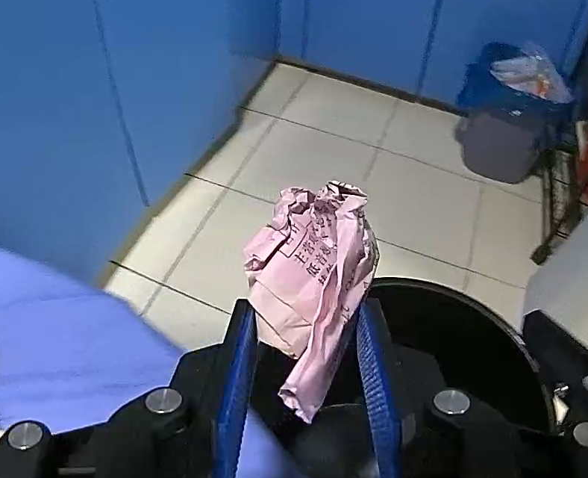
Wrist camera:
At which pixel can you see the purple cloth, and how far away, in centimetres? Answer: (47, 326), 22.1 centimetres
Does the photo show a crumpled pink paper wrapper? Write 1 for yes and 0 for no. Answer: 1
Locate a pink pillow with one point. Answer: No pink pillow in view.
Checking: how far is the black trash bin at pixel (495, 326) from my camera right now? Answer: 30.8 centimetres.
Say the depth of the spot at (466, 75). Answer: 116.4 centimetres.
